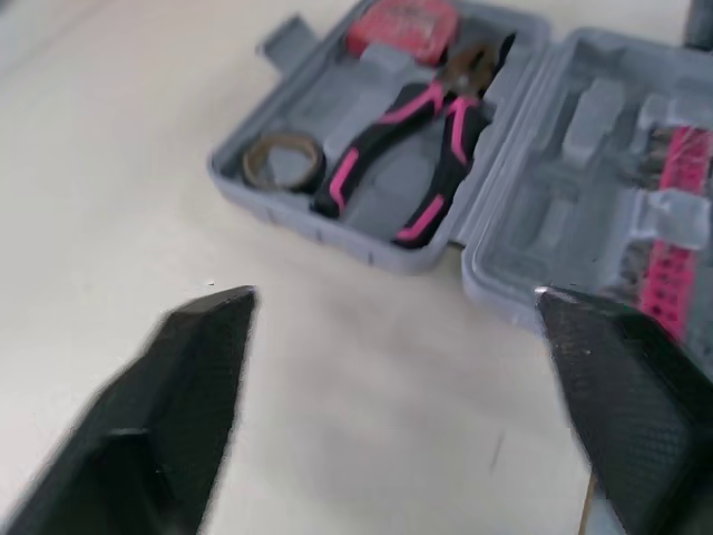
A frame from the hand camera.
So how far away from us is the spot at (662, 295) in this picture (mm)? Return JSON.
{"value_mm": 169}
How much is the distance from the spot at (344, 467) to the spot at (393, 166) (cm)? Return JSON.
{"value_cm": 14}
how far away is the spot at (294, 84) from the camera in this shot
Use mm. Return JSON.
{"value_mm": 243}
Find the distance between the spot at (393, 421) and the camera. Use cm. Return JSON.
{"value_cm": 16}
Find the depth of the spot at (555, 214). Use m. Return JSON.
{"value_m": 0.20}
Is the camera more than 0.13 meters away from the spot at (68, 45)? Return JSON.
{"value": true}
